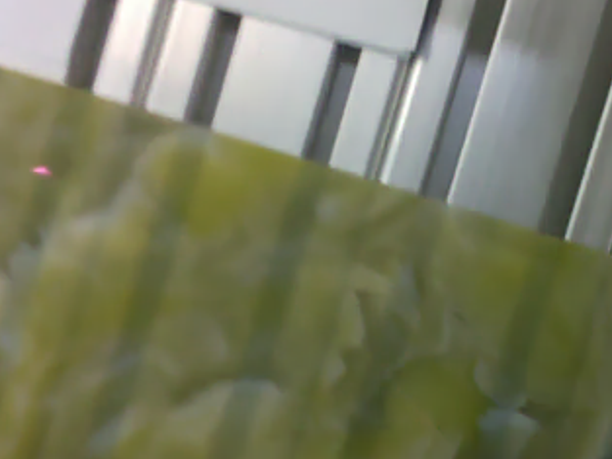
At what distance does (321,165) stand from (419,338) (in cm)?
6.4

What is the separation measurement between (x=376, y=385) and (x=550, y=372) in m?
0.056

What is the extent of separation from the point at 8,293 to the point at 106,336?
0.114 feet

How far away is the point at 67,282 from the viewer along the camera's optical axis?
30.0 cm

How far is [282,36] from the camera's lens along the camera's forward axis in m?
0.290

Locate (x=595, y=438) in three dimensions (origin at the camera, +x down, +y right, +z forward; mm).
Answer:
(67, 91, 271)

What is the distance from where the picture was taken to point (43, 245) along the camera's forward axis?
0.302m

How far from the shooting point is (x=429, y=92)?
0.282 m

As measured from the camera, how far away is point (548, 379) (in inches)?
10.76

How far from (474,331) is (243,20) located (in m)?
0.125

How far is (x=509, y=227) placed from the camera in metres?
0.276

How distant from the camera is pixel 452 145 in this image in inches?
11.03

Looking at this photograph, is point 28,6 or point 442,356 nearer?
point 442,356

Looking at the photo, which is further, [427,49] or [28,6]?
[28,6]

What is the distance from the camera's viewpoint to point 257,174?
0.290 metres

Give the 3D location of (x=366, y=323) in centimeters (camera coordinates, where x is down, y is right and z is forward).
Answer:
(3.0, 1.9, 28.4)

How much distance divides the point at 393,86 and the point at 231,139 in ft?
0.181

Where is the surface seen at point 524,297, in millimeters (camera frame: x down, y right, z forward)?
(22, 69, 275)

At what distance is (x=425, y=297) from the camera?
0.920 ft

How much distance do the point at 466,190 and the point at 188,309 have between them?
9.8cm

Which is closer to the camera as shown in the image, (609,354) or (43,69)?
(609,354)
